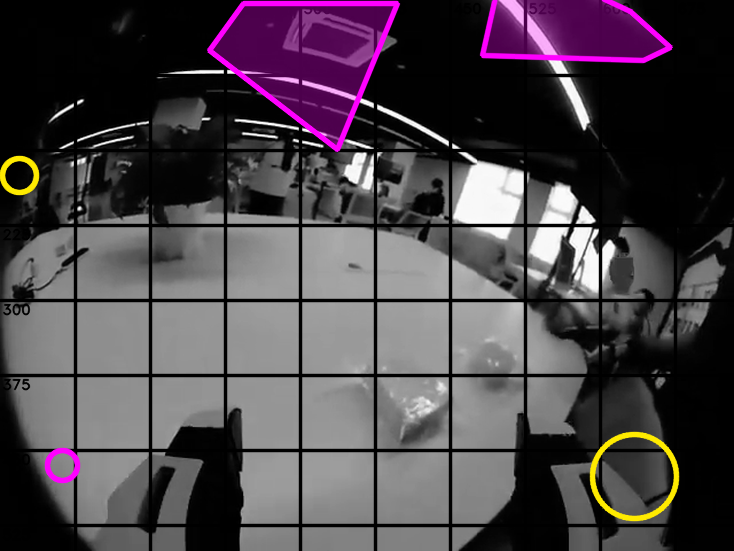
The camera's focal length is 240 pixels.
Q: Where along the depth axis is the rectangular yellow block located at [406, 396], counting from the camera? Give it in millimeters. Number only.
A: 236
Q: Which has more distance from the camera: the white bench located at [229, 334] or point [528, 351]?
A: point [528, 351]
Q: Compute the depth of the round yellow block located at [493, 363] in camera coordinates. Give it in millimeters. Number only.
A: 348
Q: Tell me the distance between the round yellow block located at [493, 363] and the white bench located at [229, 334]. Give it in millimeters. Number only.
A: 393
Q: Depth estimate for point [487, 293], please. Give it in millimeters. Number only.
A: 819
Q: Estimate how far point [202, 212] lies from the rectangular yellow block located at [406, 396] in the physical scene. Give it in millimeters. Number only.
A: 550
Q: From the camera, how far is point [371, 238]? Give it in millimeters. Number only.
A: 1011
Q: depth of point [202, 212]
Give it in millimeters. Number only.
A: 417
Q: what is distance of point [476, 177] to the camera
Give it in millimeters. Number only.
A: 4692
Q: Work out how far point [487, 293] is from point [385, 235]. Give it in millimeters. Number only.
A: 565
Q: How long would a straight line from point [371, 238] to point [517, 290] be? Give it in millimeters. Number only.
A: 1724
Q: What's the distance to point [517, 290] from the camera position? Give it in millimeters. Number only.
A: 2055
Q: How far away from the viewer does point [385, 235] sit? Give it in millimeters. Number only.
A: 1150
